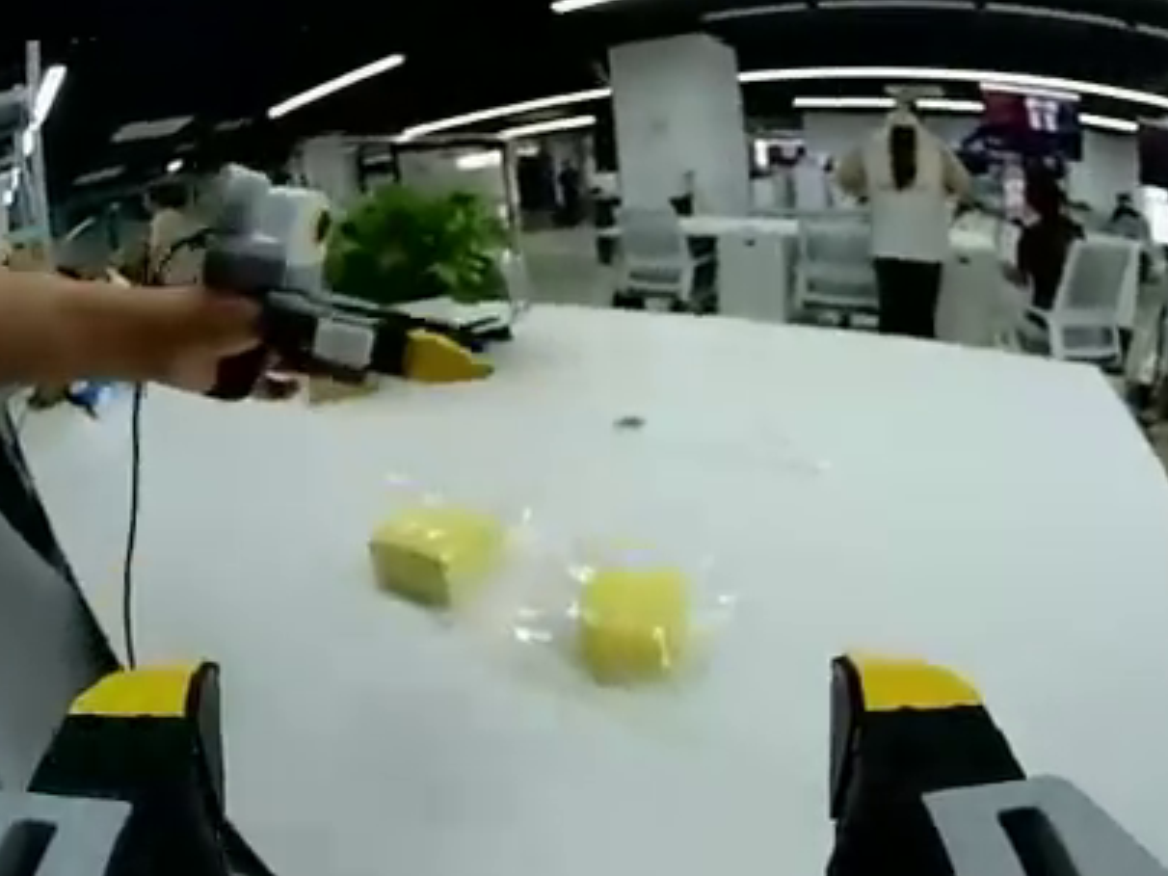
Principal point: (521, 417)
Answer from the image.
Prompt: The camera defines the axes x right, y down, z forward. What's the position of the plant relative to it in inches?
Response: -7.2, -9.7, 36.5

